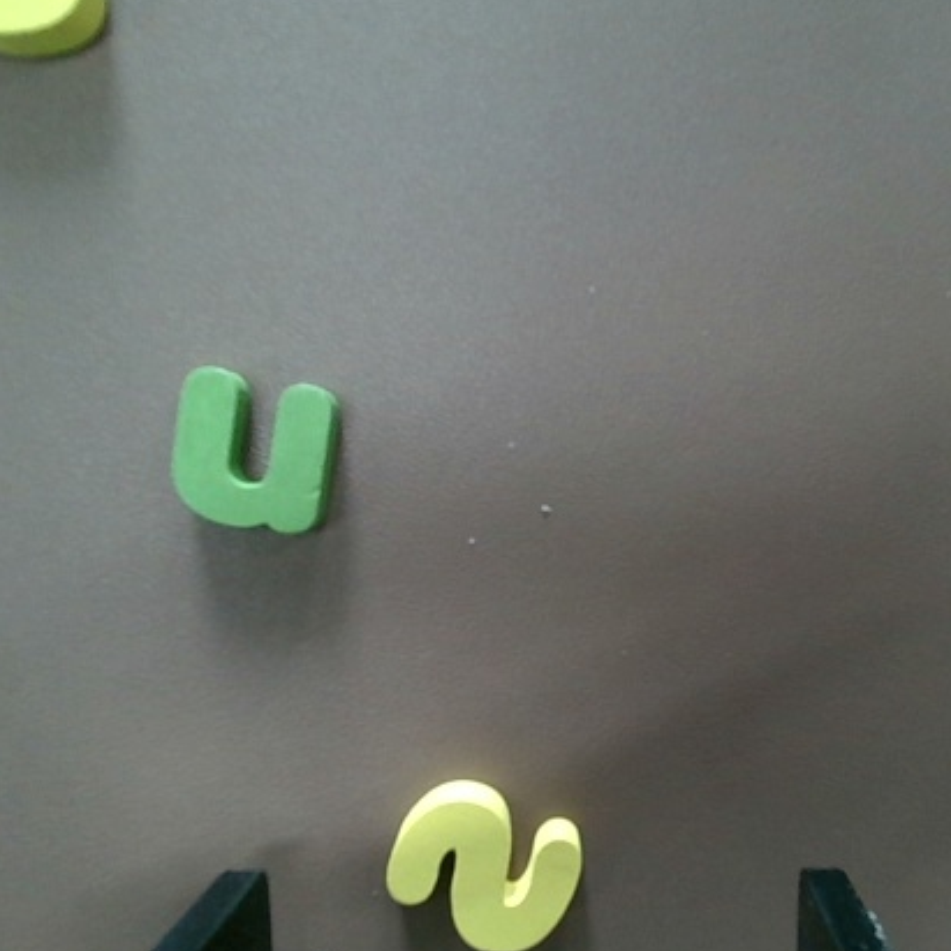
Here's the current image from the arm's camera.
pre-approach TCP alignment for the teal letter: left 3.7 cm, then up 7.2 cm
